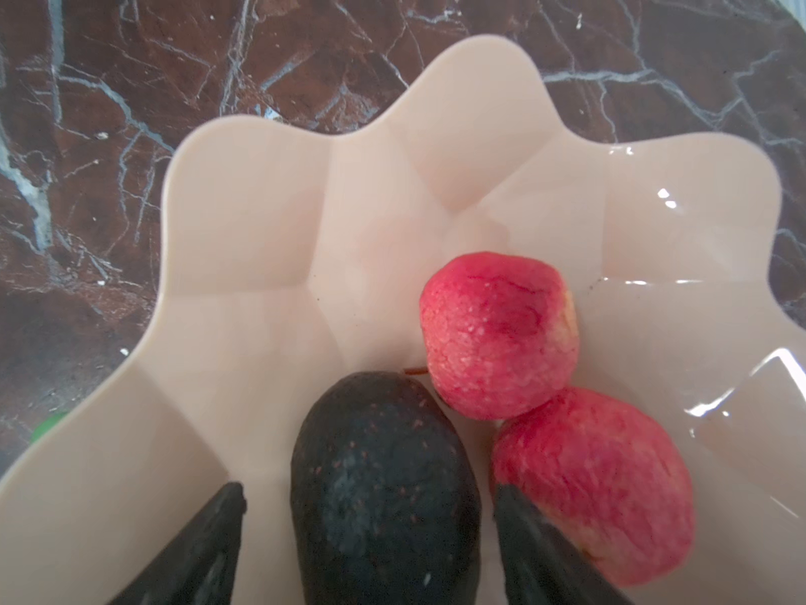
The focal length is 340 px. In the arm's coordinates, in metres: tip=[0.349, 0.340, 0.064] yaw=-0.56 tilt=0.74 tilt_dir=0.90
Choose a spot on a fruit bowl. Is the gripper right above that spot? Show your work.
Fruit bowl: at (312, 228)
Spot straight below the gripper: (361, 499)
Error right in the picture ≈ -0.016 m
Error up in the picture ≈ 0.081 m
Picture right, in the arm's axes = (cos(yaw), sin(yaw)) = (cos(-0.56), sin(-0.56)) = (0.847, -0.531)
Picture up, in the arm's axes = (-sin(yaw), cos(yaw)) = (0.531, 0.847)
Move = error right × picture right + error up × picture up = -0.016 × (0.847, -0.531) + 0.081 × (0.531, 0.847) = (0.029, 0.077) m
Target = tip + move = (0.349, 0.340) + (0.029, 0.077) = (0.378, 0.417) m
Length of the move = √(0.029² + 0.077²) = 0.082 m
Lined up (within 0.02 m)? 0.082 ≥ 0.02, so no
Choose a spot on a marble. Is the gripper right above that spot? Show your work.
Marble: at (50, 99)
Spot straight below the gripper: (361, 499)
Error right in the picture ≈ -0.144 m
Error up in the picture ≈ 0.156 m
Picture right, in the arm's axes = (cos(yaw), sin(yaw)) = (cos(-0.56), sin(-0.56)) = (0.847, -0.531)
Picture up, in the arm's axes = (-sin(yaw), cos(yaw)) = (0.531, 0.847)
Move = error right × picture right + error up × picture up = -0.144 × (0.847, -0.531) + 0.156 × (0.531, 0.847) = (-0.039, 0.209) m
Target = tip + move = (0.349, 0.340) + (-0.039, 0.209) = (0.310, 0.549) m
Length of the move = √((-0.039)² + 0.209²) = 0.213 m
Lined up (within 0.02 m)? 0.213 ≥ 0.02, so no
